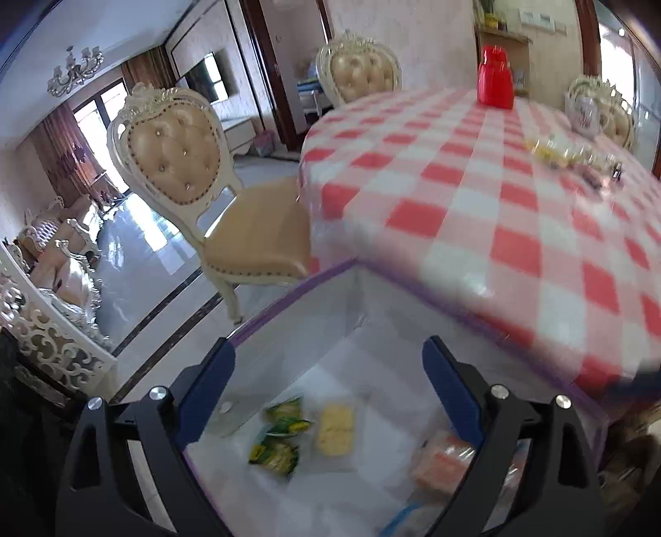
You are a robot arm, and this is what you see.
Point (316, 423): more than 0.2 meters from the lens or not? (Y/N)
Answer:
Y
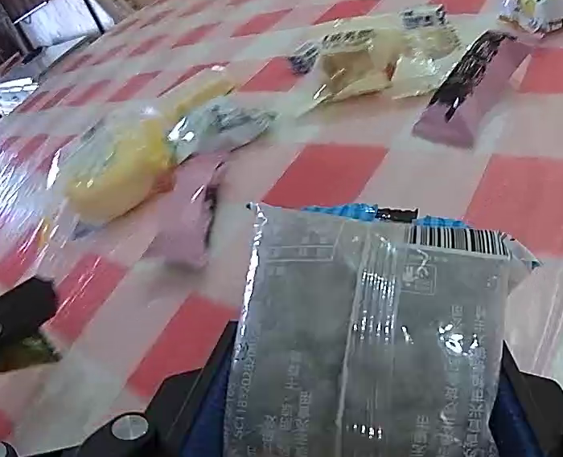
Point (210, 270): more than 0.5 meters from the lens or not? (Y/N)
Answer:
N
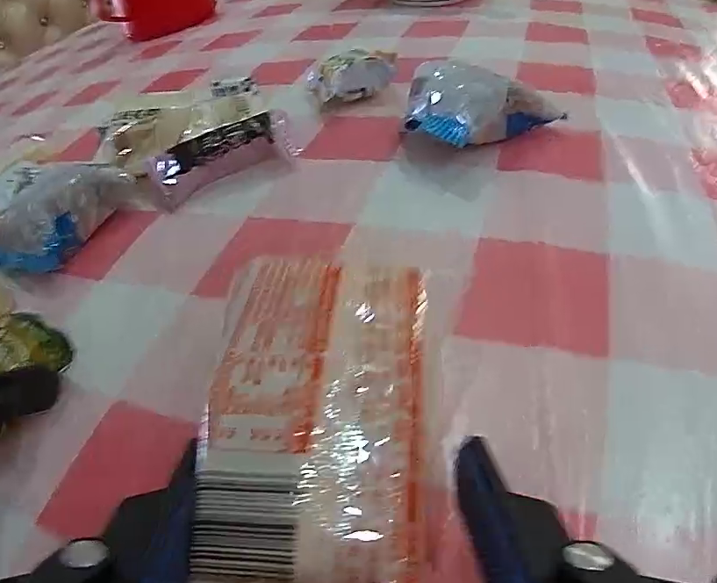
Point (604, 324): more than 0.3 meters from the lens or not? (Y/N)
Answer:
N
